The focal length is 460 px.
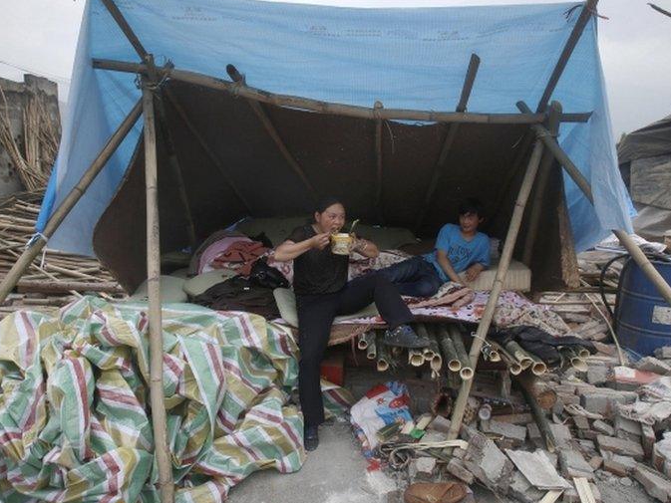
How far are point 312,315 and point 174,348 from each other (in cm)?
103

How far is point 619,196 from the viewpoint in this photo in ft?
10.2

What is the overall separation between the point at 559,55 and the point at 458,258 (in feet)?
6.78

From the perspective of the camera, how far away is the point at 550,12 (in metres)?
2.84

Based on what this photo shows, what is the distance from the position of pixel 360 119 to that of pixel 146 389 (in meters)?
2.68

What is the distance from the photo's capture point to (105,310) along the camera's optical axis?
9.53ft

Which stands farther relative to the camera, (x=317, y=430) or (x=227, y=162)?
(x=227, y=162)

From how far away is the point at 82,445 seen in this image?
232 centimetres

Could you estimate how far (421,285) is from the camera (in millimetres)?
4186

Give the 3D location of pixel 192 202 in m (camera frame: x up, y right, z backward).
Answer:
(0.53, -1.56, -5.05)

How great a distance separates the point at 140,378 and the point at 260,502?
1.02 m

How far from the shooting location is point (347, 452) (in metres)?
3.04

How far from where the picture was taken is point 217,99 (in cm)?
390

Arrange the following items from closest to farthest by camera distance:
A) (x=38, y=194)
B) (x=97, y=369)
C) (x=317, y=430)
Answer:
(x=97, y=369)
(x=317, y=430)
(x=38, y=194)

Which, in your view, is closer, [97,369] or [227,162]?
[97,369]

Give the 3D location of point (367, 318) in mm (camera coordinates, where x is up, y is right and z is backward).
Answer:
(-531, 256, -3606)

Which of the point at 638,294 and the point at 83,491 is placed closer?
the point at 83,491

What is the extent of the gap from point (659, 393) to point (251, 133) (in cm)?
405

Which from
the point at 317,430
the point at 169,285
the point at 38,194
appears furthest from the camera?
the point at 38,194

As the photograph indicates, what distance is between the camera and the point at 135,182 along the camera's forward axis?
395 centimetres

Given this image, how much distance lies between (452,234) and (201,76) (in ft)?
8.91

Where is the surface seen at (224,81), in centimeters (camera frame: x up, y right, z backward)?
(121, -78, -327)

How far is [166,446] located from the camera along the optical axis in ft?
8.09
